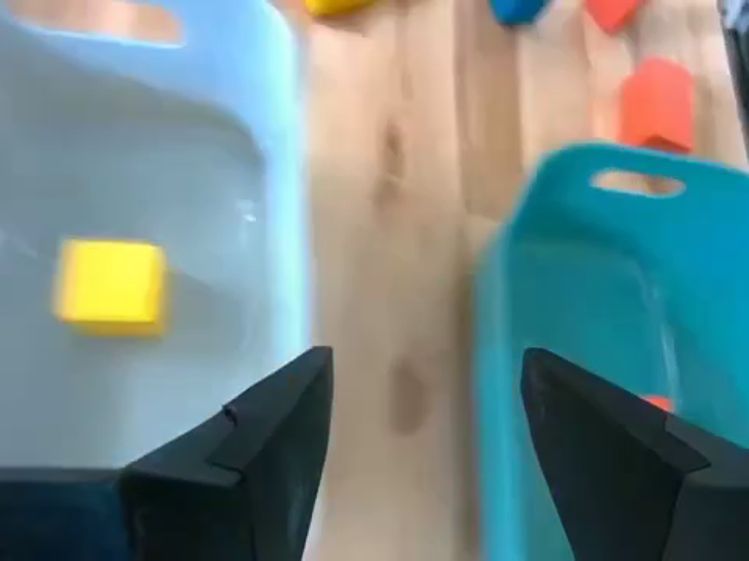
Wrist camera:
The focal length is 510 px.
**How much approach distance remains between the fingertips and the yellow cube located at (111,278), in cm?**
Approx. 7.6 cm.

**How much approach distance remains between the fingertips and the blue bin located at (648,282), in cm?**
Approx. 17.3 cm.

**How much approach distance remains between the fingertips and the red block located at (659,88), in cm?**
Approx. 24.5 cm.

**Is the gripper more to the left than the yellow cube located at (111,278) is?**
No

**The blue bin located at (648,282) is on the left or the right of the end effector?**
Easy: right.

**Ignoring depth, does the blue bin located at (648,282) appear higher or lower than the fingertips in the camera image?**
The blue bin located at (648,282) is higher in the camera image.

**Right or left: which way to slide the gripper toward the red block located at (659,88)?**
Right, I think.

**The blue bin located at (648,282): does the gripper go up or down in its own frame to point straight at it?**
For pointing at the blue bin located at (648,282), the required vertical shift in the tool frame is down.

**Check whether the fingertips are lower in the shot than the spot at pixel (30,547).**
No.

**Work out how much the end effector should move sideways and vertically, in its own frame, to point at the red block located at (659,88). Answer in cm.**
The gripper should go 15.9 cm to the right and 6.5 cm up.

